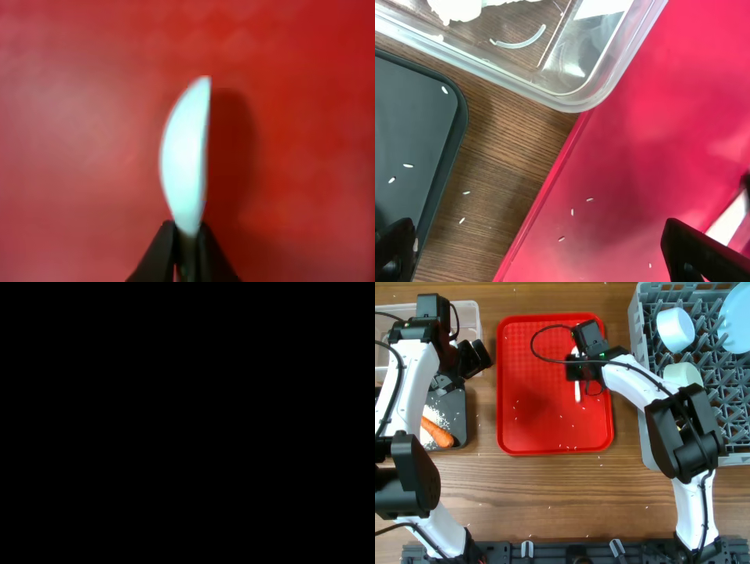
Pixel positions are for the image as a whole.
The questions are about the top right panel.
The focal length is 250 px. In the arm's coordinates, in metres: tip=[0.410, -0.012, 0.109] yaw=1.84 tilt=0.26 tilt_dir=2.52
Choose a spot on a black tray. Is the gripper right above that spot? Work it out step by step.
Black tray: at (393, 110)
Going straight down, the gripper lands at: (509, 141)
Gap right in the picture ≈ -0.083 m
Gap up in the picture ≈ 0.028 m
Picture right, in the arm's axes = (cos(yaw), sin(yaw)) = (cos(1.84), sin(1.84)) = (-0.266, 0.964)
Picture up, in the arm's axes = (-sin(yaw), cos(yaw)) = (-0.964, -0.266)
Move = gap right × picture right + gap up × picture up = -0.083 × (-0.266, 0.964) + 0.028 × (-0.964, -0.266) = (-0.005, -0.087) m
Goal = tip + move = (0.410, -0.012) + (-0.005, -0.087) = (0.405, -0.099) m
Distance to move = √((-0.005)² + (-0.087)²) = 0.087 m
Lined up (within 0.02 m)? 0.087 ≥ 0.02, so no
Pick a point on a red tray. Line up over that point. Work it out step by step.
Red tray: at (681, 117)
Going straight down, the gripper lands at: (509, 141)
Gap right in the picture ≈ 0.159 m
Gap up in the picture ≈ 0.015 m
Picture right, in the arm's axes = (cos(yaw), sin(yaw)) = (cos(1.84), sin(1.84)) = (-0.266, 0.964)
Picture up, in the arm's axes = (-sin(yaw), cos(yaw)) = (-0.964, -0.266)
Move = gap right × picture right + gap up × picture up = 0.159 × (-0.266, 0.964) + 0.015 × (-0.964, -0.266) = (-0.057, 0.149) m
Goal = tip + move = (0.410, -0.012) + (-0.057, 0.149) = (0.353, 0.137) m
Distance to move = √((-0.057)² + 0.149²) = 0.160 m
Already lined up (within 0.02 m)? 0.160 ≥ 0.02, so no
